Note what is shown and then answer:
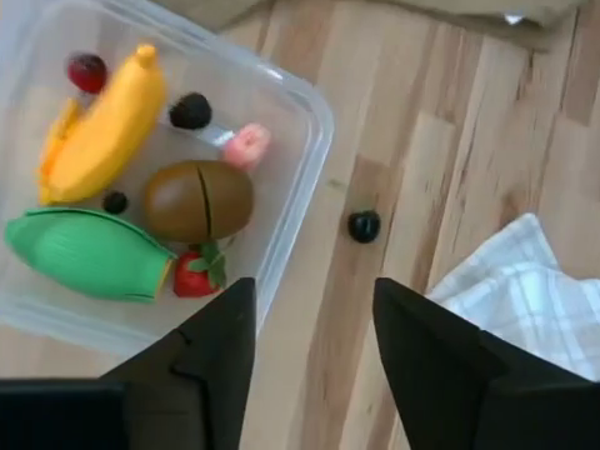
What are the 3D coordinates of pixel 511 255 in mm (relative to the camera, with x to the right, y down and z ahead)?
(178, 26, 346)

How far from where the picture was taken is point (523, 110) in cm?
35.9

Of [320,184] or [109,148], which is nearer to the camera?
[109,148]

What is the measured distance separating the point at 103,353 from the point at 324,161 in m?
0.20

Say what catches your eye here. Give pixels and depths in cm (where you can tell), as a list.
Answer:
- yellow banana (108, 119): 21.9 cm
- clear square tupperware (295, 138)
- red strawberry (195, 271): 25.0 cm

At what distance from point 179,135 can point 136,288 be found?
0.345ft

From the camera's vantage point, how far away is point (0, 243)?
0.24 meters

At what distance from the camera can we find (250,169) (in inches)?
10.50

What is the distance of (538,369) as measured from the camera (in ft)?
0.20

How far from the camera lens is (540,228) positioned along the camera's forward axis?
0.37 meters

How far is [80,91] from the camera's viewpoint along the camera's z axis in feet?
0.81

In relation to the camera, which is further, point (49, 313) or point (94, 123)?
point (49, 313)

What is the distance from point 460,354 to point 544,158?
36.6cm

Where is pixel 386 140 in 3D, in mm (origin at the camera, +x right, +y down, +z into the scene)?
(67, -65, 317)

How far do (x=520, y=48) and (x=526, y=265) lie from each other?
18.7cm

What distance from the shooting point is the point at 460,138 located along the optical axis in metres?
0.34

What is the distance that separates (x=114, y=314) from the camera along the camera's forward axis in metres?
0.26

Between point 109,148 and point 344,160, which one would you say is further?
point 344,160
